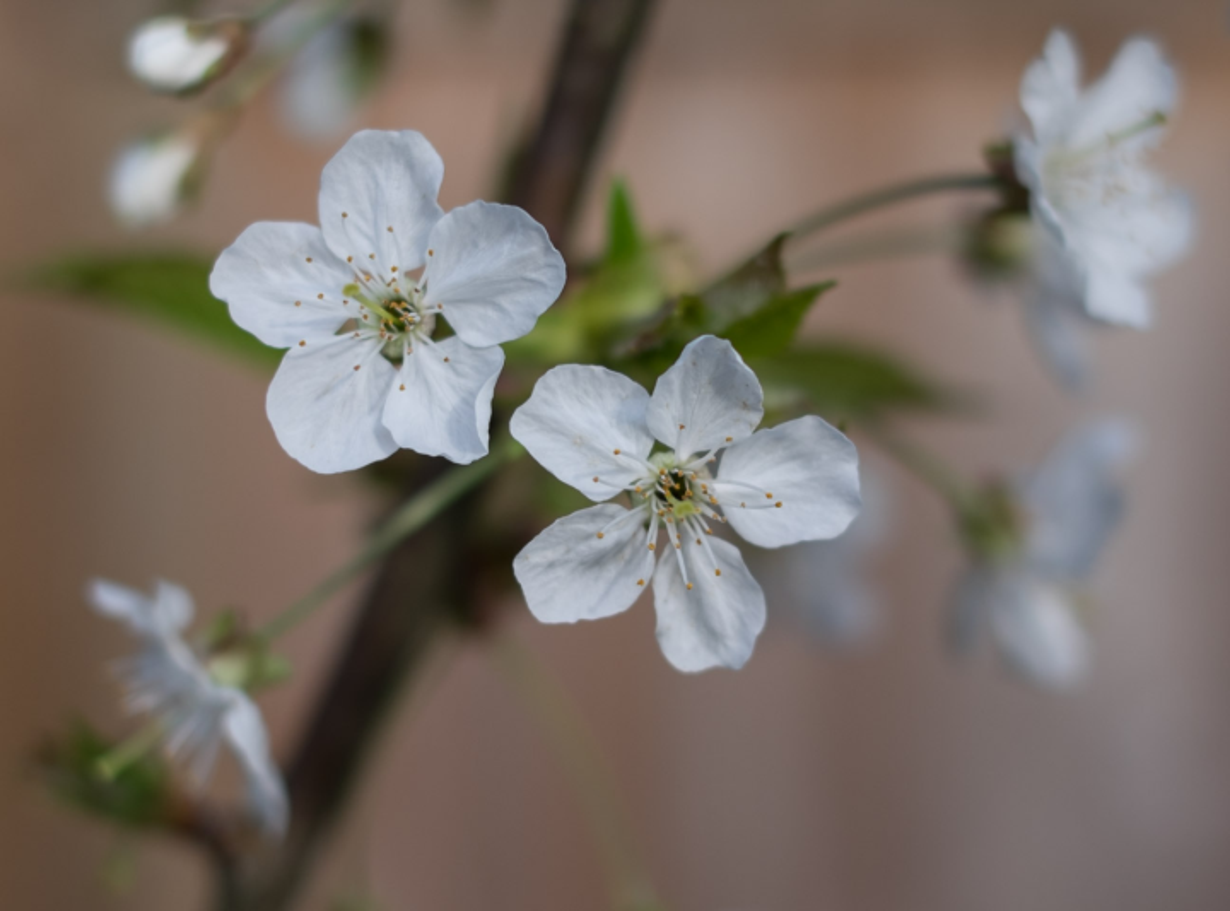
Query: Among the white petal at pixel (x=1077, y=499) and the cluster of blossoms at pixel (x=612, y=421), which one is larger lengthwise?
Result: The cluster of blossoms is bigger.
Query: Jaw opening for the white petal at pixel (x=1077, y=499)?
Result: My estimate is 1.0 cm.
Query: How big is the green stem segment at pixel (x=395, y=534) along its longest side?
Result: I'd guess 2.5 cm.
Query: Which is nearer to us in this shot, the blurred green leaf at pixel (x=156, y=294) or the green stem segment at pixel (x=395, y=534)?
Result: The green stem segment is closest.
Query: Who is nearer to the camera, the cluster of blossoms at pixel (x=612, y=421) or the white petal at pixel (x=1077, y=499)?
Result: The cluster of blossoms is closer to the camera.
